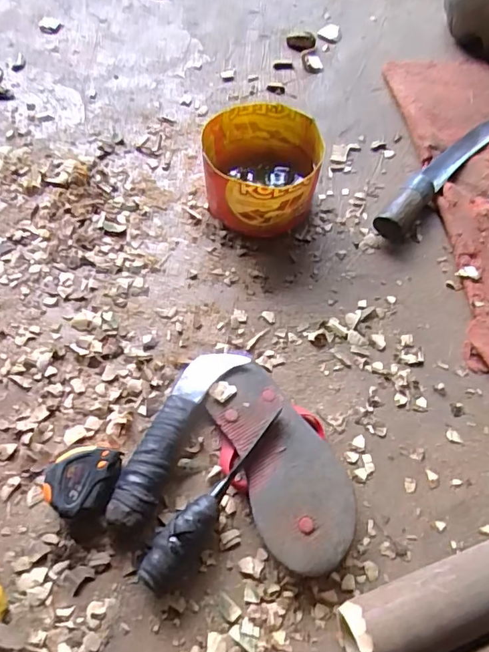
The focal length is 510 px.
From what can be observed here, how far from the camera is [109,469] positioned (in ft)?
1.603

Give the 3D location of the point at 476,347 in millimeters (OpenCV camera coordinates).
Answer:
(263, 25, 580)

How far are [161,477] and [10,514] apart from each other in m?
0.154

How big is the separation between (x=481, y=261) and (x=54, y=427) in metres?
0.537

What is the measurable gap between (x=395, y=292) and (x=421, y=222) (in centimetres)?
11.6

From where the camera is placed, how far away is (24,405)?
550mm

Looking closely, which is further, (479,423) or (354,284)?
(354,284)

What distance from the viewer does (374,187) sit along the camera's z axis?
2.332ft

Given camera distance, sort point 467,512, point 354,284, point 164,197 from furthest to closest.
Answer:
point 164,197, point 354,284, point 467,512

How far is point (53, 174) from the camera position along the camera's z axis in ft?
2.379

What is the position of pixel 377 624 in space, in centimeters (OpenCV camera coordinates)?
(10.5, 23.5, 40.4)

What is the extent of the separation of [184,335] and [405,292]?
0.901 ft

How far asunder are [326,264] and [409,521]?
0.313 meters

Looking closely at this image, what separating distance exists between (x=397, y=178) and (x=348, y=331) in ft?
0.841

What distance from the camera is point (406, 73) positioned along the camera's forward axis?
2.516ft

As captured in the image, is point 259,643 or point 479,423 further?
point 479,423

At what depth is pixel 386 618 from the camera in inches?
16.02

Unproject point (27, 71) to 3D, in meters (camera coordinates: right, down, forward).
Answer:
(-0.373, -0.438, 0.865)

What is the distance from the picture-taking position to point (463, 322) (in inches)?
23.39

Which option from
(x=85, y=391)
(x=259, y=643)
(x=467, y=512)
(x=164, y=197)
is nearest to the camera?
(x=259, y=643)

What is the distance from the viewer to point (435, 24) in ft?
2.756

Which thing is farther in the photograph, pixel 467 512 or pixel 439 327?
pixel 439 327

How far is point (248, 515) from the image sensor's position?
50.3 cm
